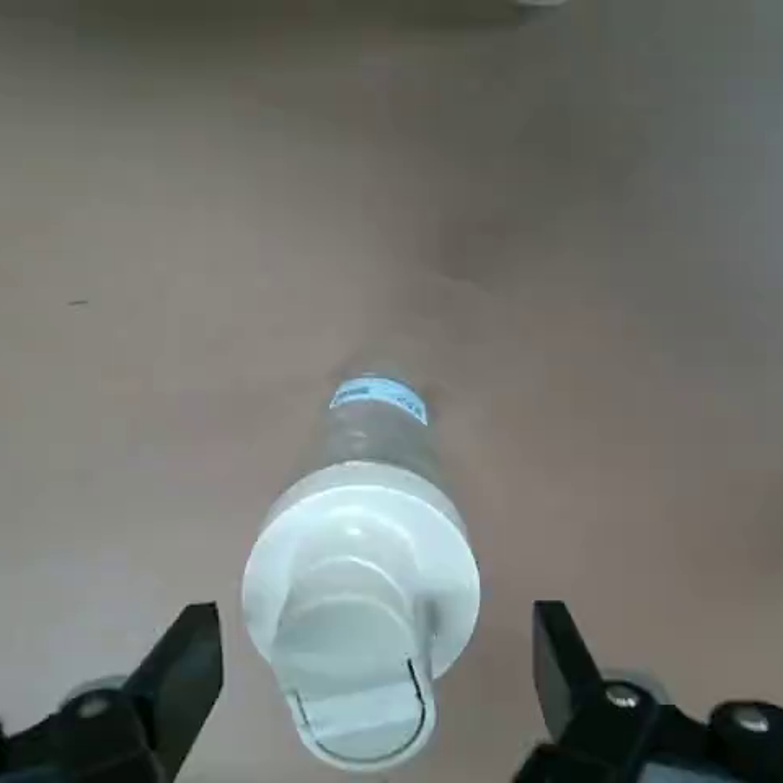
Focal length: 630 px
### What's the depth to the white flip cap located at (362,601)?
The white flip cap located at (362,601) sits about 11.9 centimetres away.

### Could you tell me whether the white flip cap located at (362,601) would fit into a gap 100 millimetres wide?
yep

